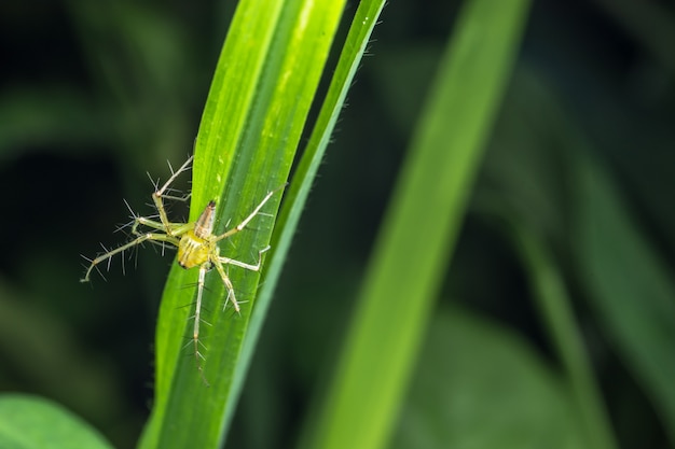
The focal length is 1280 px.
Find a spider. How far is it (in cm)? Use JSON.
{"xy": [188, 247], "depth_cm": 12.2}
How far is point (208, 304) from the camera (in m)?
0.100
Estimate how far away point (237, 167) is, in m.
0.095
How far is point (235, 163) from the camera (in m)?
0.095
